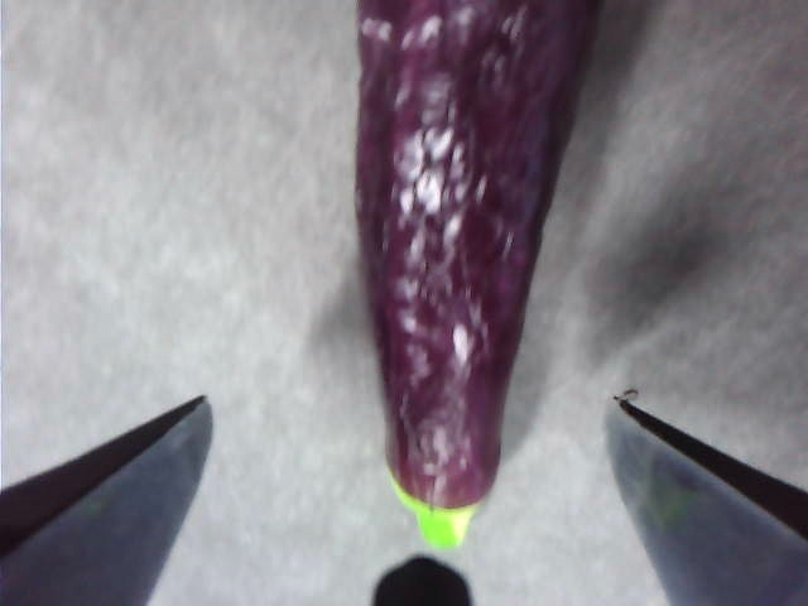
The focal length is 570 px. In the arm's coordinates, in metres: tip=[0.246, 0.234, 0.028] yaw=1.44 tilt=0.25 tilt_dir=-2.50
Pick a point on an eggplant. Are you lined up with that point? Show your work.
Eggplant: at (470, 82)
Going straight down, the gripper lands at: (413, 410)
Offset right in the image: about 0.013 m
Offset up in the image: about 0.068 m
Image right, in the arm's axes = (cos(yaw), sin(yaw)) = (cos(1.44), sin(1.44)) = (0.130, 0.991)
Image up, in the arm's axes = (-sin(yaw), cos(yaw)) = (-0.991, 0.130)
Move = offset right * image right + offset up * image up = 0.013 * (0.130, 0.991) + 0.068 * (-0.991, 0.130) = (-0.066, 0.022) m
Goal = tip + move = (0.246, 0.234) + (-0.066, 0.022) = (0.180, 0.256) m
Length of the move = sqrt((-0.066)^2 + 0.022^2) = 0.070 m
Lined up (within 0.02 m)? 0.070 >= 0.02, so no
